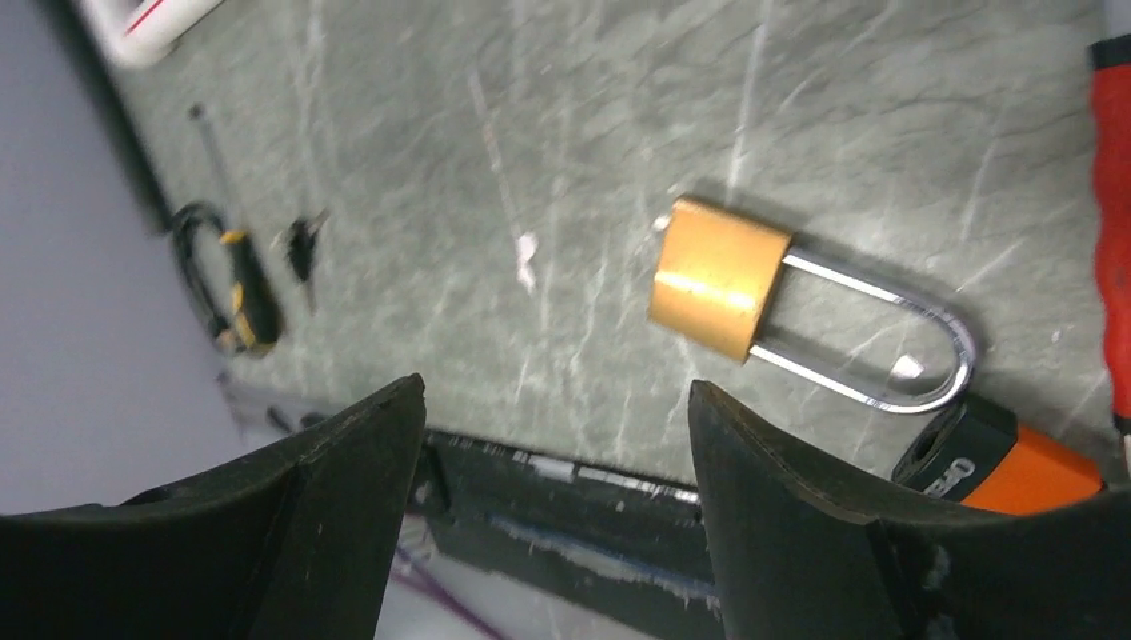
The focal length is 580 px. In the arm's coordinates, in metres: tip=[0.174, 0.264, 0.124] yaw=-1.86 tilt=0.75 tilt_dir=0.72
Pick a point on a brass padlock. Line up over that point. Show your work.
Brass padlock: pixel (718, 279)
Spot straight below the gripper: (720, 269)
Error right in the image ~ -0.001 m
Error up in the image ~ -0.003 m
Image right, in the arm's axes = (cos(yaw), sin(yaw)) = (cos(-1.86), sin(-1.86)) = (-0.285, -0.958)
Image up, in the arm's axes = (-sin(yaw), cos(yaw)) = (0.958, -0.285)
Move = error right * image right + error up * image up = -0.001 * (-0.285, -0.958) + (-0.003) * (0.958, -0.285) = (-0.003, 0.002) m
New position = tip + move = (0.174, 0.264) + (-0.003, 0.002) = (0.171, 0.266) m
Distance to move = sqrt((-0.003)**2 + 0.002**2) = 0.004 m
Lined up already (within 0.02 m)? 0.004 < 0.02, so yes
